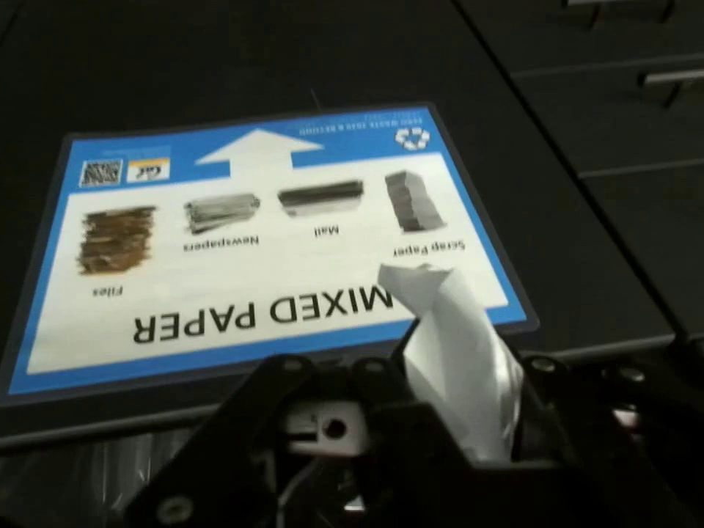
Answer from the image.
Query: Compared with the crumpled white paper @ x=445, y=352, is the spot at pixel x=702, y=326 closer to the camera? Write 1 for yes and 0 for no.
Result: 0
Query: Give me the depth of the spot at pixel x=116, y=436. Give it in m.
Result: 0.274 meters
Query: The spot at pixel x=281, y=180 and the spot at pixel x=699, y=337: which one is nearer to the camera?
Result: the spot at pixel x=699, y=337
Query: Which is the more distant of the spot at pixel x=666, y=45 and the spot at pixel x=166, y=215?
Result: the spot at pixel x=666, y=45
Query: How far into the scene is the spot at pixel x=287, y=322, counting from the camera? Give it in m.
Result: 0.303 meters
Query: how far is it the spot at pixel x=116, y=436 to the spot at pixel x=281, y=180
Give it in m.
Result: 0.196 meters
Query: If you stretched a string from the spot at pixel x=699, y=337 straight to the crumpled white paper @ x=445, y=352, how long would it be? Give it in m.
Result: 0.249 meters
